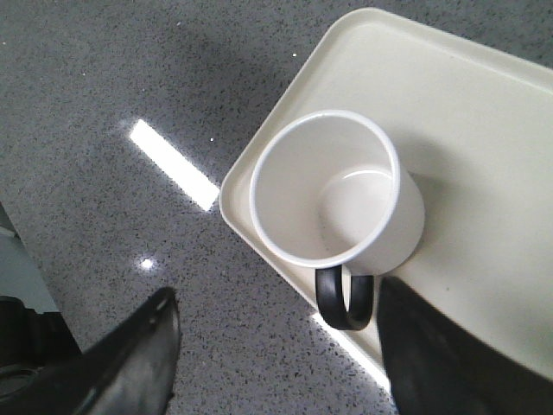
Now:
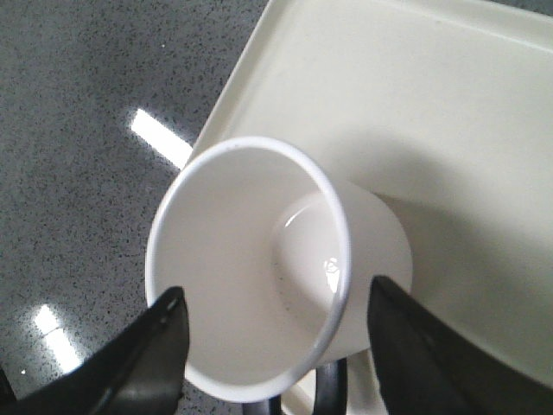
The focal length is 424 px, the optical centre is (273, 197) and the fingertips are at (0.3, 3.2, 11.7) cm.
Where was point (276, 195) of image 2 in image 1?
[330, 163]
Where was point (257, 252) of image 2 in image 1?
[309, 204]
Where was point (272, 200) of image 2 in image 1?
[326, 166]
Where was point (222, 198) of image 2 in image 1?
[299, 156]
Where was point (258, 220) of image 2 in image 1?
[314, 180]
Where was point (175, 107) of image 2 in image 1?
[240, 101]
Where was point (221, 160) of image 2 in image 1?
[309, 126]
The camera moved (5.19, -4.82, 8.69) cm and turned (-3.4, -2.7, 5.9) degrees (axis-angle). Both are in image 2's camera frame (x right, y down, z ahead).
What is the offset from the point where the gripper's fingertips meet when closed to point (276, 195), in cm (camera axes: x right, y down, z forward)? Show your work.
In image 1: (330, 163)
Lens distortion: small
With the camera's turn undone = (330, 163) rotated by (3.4, 2.7, -5.9) degrees = (346, 130)
Shift in x = 346 − 276 = 70 px
Pixels from centre = 346 − 273 = 73 px
Depth = (focal length × move right − pixels from centre × move ahead) ÷ shift = (424 × 5.19 − 73 × 8.69) ÷ 70 = (2200.56 − 634.37) ÷ 70 = 1566.19 ÷ 70 = 22.4 cm
Right of the camera = (x − centre x) × depth ÷ focal length = (276 − 273) × 22.4 ÷ 424 = 0.2 cm
Down from the camera = (y − centre y) × depth ÷ focal length = (195 − 197) × 22.4 ÷ 424 = -0.1 cm
Offset = (right, down, depth) − fingertips = (0.2, -0.1, 22.4) − (0.3, 3.2, 11.7) = (-0.1, -3.3, 10.7) cm
Is that point where the fingertips would close? no
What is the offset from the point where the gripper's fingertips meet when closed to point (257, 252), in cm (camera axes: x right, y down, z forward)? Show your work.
In image 1: (309, 204)
Lens distortion: small
With the camera's turn undone = (309, 204) rotated by (3.4, 2.7, -5.9) degrees = (328, 174)
Shift in y = 174 − 252 = -78 px
Pixels from centre = 174 − 197 = -23 px
Depth = (focal length × move down − pixels from centre × move ahead) ÷ shift = (424 × (-4.82) − (-23) × 8.69) ÷ (-78) = (-2043.68 − (-199.87)) ÷ (-78) = -1843.81 ÷ (-78) = 23.6 cm
Right of the camera = (x − centre x) × depth ÷ focal length = (257 − 273) × 23.6 ÷ 424 = -0.9 cm
Down from the camera = (y − centre y) × depth ÷ focal length = (252 − 197) × 23.6 ÷ 424 = 3.1 cm
Offset = (right, down, depth) − fingertips = (-0.9, 3.1, 23.6) − (0.3, 3.2, 11.7) = (-1.2, -0.1, 11.9) cm
Is that point where the fingertips would close? no
